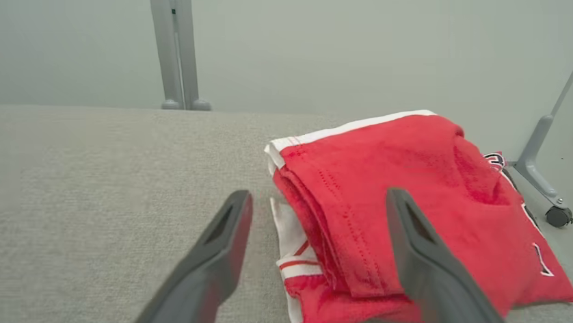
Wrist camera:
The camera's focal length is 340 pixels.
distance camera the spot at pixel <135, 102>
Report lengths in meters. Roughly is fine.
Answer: The depth is 0.77 meters.
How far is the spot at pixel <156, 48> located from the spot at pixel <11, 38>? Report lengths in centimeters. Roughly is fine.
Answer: Roughly 27 centimeters in a straight line.
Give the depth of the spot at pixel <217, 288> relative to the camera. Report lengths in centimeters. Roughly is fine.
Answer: Approximately 8 centimeters.
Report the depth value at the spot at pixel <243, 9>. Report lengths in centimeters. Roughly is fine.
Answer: Approximately 70 centimeters.
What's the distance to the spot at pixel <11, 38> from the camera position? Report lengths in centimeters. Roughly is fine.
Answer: Looks like 68 centimeters.
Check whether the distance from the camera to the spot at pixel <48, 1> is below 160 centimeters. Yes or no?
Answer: yes
